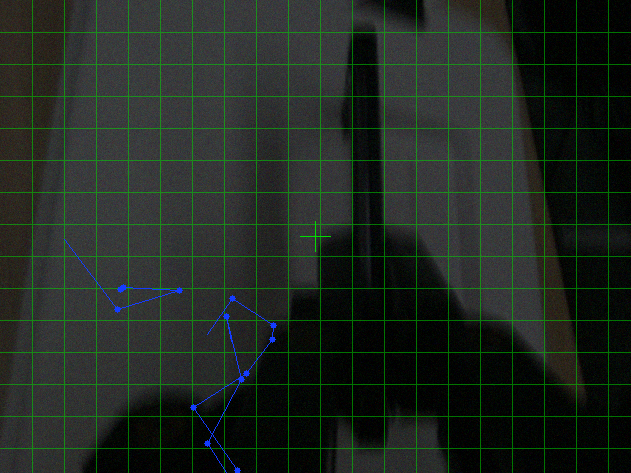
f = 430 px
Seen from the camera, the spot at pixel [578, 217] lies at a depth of 1.43 metres.
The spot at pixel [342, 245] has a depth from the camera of 0.11 metres.
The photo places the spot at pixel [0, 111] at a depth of 0.29 metres.
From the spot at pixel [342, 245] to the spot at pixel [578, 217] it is 1.60 metres.
